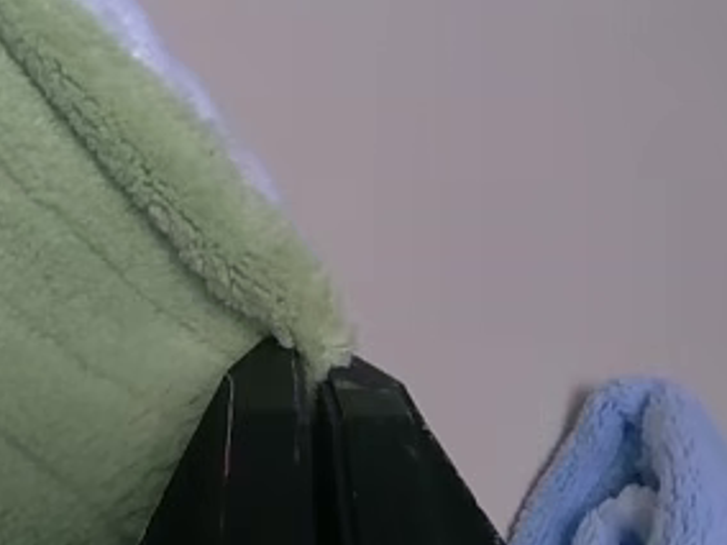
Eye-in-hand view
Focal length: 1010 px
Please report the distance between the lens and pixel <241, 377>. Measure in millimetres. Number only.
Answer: 121
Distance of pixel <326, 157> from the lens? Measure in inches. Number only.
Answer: 8.1
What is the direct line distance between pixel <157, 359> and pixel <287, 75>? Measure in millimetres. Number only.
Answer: 93
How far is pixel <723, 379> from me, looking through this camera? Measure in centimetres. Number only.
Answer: 29.4
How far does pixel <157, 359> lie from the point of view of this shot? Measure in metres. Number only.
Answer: 0.130
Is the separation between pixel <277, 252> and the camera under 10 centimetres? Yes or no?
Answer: no
